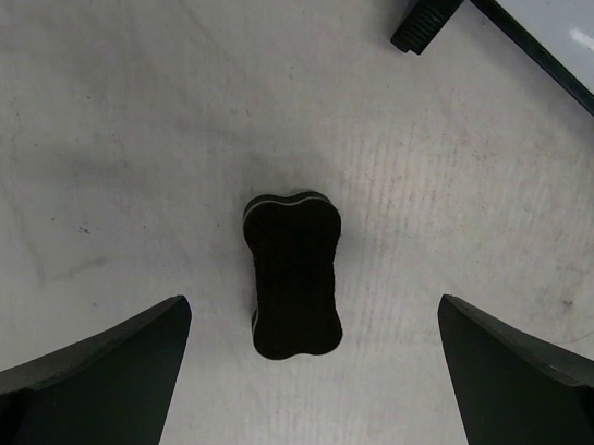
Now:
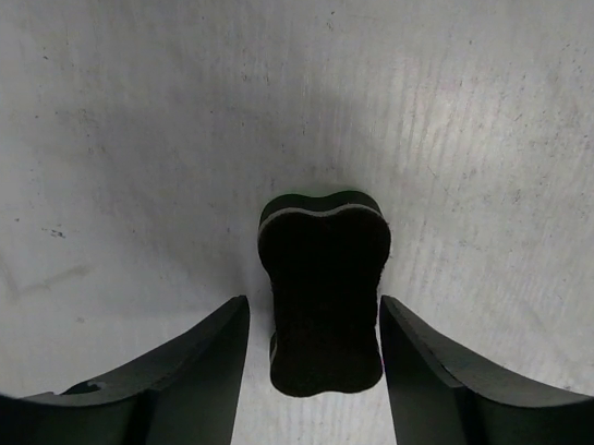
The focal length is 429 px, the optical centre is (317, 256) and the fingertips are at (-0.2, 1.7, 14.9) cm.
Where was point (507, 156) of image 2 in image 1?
[422, 165]
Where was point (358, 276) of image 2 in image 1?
[319, 253]
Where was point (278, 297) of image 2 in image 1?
[259, 271]
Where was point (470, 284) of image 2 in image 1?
[406, 265]
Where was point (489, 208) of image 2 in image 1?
[414, 205]
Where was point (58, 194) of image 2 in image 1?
[87, 198]
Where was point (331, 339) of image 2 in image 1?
[301, 305]
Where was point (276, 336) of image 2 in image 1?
[257, 306]
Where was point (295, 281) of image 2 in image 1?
[272, 256]
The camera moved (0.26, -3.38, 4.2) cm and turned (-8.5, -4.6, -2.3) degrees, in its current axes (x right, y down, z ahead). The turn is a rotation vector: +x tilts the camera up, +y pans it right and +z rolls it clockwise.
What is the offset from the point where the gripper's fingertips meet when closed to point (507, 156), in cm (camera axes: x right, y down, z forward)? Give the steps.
Match in image 1: (422, 165)
Lens distortion: small
Corrected for the turn = (422, 165) rotated by (8.5, 4.6, 2.3) degrees = (470, 98)
Shift in y = 98 - 156 = -58 px
Pixels from centre = 98 - 256 = -158 px
Depth = (focal length × move down - pixels from centre × move ahead) / shift = (429 × (-3.38) - (-158) × 4.2) / (-58) = (-1450.02 - (-663.6)) / (-58) = -786.42 / (-58) = 13.6 cm
Right of the camera = (x - centre x) × depth / focal length = (507 - 317) × 13.6 / 429 = 6.0 cm
Down from the camera = (y - centre y) × depth / focal length = (156 - 256) × 13.6 / 429 = -3.2 cm
From the fingertips = (right, down, depth) - fingertips = (6.0, -3.2, 13.6) - (-0.2, 1.7, 14.9) = (6.2, -4.9, -1.3) cm
Between the fingers? no
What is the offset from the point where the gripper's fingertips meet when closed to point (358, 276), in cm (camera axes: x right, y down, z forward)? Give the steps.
Match in image 1: (319, 253)
Lens distortion: small
Corrected for the turn = (319, 253) rotated by (8.5, 4.6, 2.3) degrees = (355, 189)
Shift in y = 189 - 276 = -87 px
Pixels from centre = 189 - 256 = -67 px
Depth = (focal length × move down - pixels from centre × move ahead) / shift = (429 × (-3.38) - (-67) × 4.2) / (-87) = (-1450.02 - (-281.4)) / (-87) = -1168.62 / (-87) = 13.4 cm
Right of the camera = (x - centre x) × depth / focal length = (358 - 317) × 13.4 / 429 = 1.3 cm
Down from the camera = (y - centre y) × depth / focal length = (276 - 256) × 13.4 / 429 = 0.6 cm
From the fingertips = (right, down, depth) - fingertips = (1.3, 0.6, 13.4) - (-0.2, 1.7, 14.9) = (1.5, -1.1, -1.5) cm
Between the fingers? no
